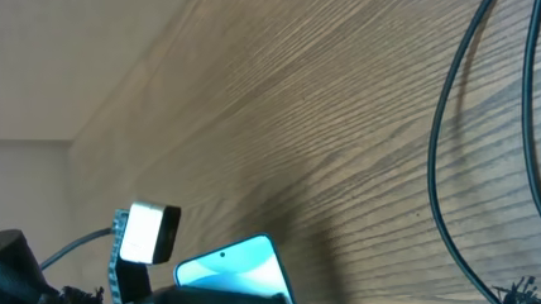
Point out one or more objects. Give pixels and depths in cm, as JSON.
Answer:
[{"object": "phone", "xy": [266, 274], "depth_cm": 28.8}]

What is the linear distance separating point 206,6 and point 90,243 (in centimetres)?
61.6

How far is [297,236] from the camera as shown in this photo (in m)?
0.375

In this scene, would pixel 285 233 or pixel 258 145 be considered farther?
pixel 258 145

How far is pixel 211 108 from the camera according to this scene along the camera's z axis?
0.487 metres

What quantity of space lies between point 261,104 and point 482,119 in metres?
0.223

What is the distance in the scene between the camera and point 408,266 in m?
0.284

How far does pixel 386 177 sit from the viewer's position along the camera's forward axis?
299 millimetres

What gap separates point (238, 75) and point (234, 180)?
11.3 cm

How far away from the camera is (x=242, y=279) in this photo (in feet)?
0.944

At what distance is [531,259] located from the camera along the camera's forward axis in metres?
0.221

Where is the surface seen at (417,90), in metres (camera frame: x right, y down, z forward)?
(0.102, -0.042, 0.278)

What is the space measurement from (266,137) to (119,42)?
318 mm

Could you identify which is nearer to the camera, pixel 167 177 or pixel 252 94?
pixel 252 94

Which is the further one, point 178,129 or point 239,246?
point 178,129

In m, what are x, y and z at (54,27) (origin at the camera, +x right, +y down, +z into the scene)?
(-0.273, -0.159, 0.546)

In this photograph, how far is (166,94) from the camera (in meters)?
0.578

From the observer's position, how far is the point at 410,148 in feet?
0.928
